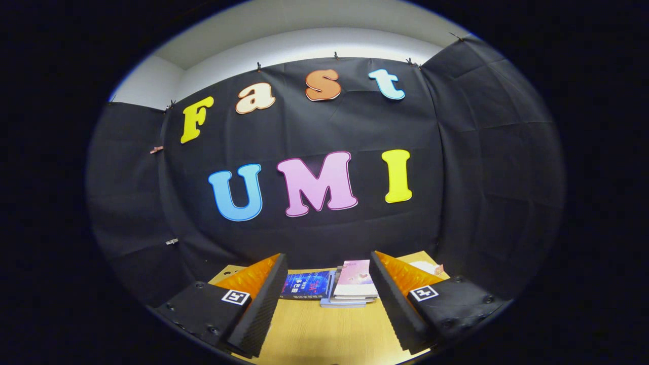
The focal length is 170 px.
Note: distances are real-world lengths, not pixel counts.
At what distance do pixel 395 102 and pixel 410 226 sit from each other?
32.16 inches

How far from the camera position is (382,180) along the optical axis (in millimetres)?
816

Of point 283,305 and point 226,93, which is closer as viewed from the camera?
point 283,305

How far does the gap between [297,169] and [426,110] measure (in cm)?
87.5

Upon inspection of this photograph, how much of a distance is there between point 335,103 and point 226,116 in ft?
2.139

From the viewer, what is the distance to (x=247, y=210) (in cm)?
81.2

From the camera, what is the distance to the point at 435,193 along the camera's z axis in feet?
2.712

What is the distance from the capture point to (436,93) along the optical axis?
0.746m

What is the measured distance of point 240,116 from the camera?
77.5 cm

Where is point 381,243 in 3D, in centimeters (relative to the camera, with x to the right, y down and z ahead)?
(28.2, 33.2, 82.1)

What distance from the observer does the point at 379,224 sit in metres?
0.822

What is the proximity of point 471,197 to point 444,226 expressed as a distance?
0.279 meters

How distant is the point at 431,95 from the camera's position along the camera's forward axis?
78.4cm

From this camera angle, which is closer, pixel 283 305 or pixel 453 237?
pixel 283 305

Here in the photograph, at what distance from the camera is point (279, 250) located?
81.9 centimetres

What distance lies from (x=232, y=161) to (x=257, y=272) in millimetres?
875

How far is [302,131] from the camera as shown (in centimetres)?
78.5

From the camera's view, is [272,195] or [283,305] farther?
[272,195]

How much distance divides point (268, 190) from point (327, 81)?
78.6 centimetres

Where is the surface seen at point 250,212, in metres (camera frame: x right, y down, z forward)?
(-0.421, 0.144, 0.813)

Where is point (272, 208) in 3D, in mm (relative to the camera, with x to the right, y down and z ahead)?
(-288, 114, 810)
